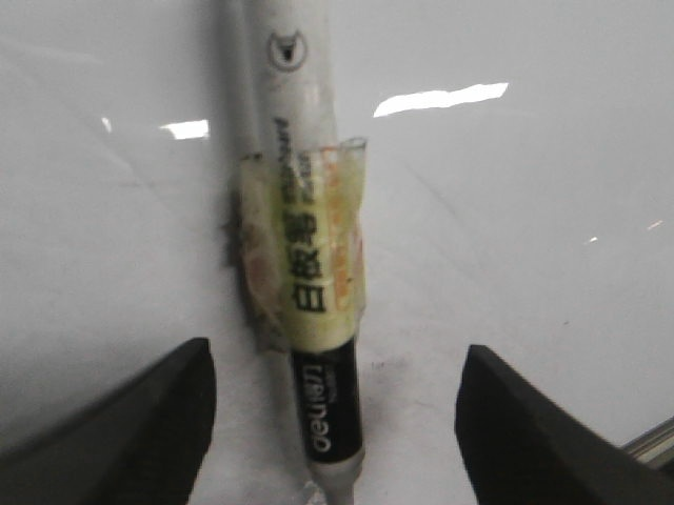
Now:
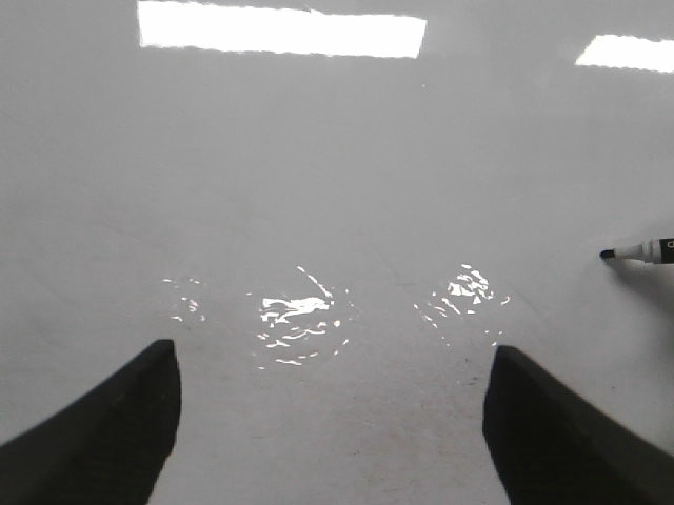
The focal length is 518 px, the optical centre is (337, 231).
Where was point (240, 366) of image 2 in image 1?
out of view
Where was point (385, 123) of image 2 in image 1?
out of view
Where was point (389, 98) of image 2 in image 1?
out of view
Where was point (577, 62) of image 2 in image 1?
out of view
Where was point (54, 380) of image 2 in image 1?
out of view
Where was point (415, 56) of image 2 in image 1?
out of view
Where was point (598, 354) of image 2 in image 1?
[584, 270]
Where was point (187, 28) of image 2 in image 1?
out of view
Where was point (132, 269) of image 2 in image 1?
out of view
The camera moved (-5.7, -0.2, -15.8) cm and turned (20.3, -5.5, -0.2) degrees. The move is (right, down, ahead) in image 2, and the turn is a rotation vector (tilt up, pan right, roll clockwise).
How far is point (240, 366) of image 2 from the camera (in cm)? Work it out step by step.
In image 1: out of view, so can't triangulate
Depth by eye ~ 23.3 cm
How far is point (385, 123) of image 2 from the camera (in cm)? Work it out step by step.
In image 1: out of view, so can't triangulate
Depth by eye ~ 26.6 cm
